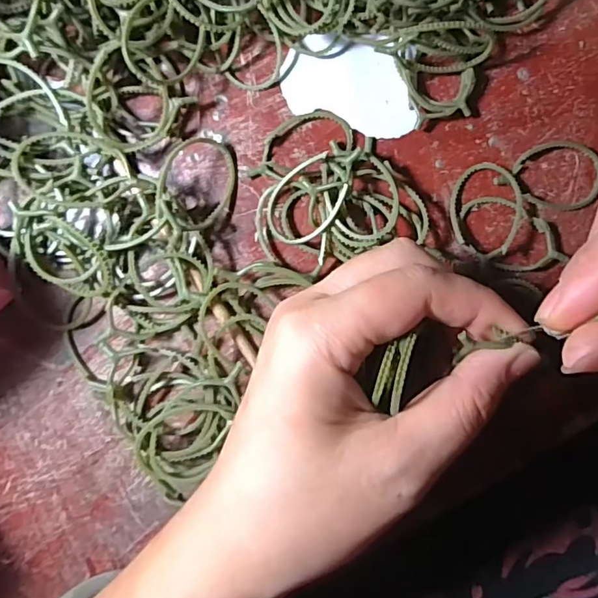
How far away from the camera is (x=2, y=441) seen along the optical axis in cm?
26.0

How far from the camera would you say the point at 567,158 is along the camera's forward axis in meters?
0.215

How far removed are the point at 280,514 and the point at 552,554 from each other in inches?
6.06

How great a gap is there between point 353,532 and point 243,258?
0.123m

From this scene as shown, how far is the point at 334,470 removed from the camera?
159 millimetres

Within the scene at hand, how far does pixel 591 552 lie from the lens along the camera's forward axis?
0.774ft

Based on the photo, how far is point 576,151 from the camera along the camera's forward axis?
8.43 inches

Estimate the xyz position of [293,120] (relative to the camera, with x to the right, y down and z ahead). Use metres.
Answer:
(-0.001, -0.085, 0.230)

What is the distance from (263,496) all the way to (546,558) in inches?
6.13

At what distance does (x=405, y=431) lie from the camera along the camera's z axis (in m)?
0.163

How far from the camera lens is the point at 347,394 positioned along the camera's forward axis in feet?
0.531

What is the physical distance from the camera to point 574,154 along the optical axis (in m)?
0.214

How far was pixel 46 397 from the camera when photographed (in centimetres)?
25.6

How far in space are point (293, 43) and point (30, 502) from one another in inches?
9.12

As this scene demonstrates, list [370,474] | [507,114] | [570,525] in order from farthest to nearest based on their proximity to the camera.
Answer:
[570,525] → [507,114] → [370,474]

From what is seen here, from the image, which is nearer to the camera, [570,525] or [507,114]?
[507,114]

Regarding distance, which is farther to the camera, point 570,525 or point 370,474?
point 570,525

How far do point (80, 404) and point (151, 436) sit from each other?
0.138 ft

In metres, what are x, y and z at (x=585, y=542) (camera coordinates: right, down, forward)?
(0.134, 0.109, 0.240)

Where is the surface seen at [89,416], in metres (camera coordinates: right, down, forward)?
(-0.087, 0.046, 0.255)

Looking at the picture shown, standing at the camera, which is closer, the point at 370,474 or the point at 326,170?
the point at 370,474

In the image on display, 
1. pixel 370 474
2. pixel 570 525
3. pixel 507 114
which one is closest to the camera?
pixel 370 474

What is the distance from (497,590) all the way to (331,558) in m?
0.117
